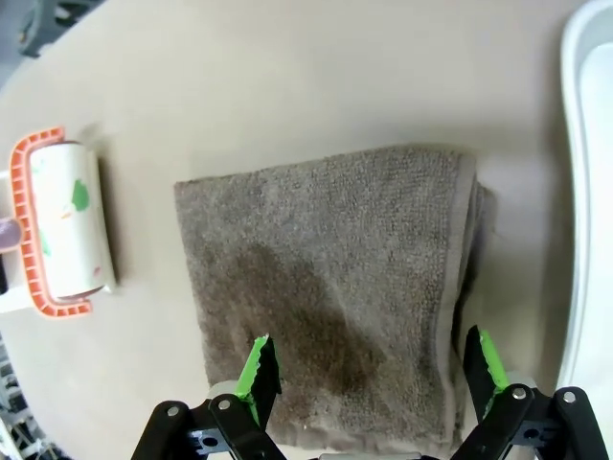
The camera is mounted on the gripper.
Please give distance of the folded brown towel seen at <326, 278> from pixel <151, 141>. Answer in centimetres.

14.4

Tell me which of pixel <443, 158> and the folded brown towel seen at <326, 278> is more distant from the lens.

folded brown towel seen at <326, 278>

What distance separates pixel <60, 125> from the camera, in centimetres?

25.1

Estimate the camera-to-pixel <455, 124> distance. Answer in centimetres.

13.8

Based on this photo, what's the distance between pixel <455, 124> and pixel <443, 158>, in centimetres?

3.7

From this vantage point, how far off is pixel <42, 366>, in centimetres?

36.3

